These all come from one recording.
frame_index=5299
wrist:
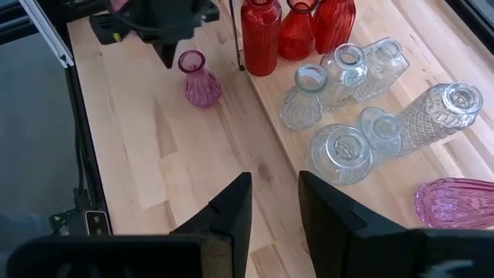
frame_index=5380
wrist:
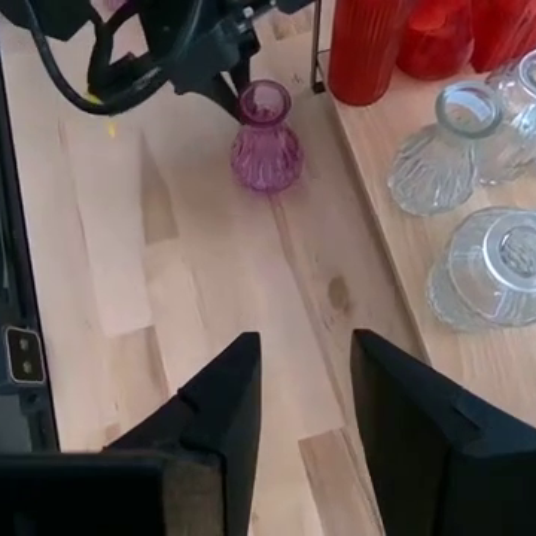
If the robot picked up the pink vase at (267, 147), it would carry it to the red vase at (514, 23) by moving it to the right in the frame.
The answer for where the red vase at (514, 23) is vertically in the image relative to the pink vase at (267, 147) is up.
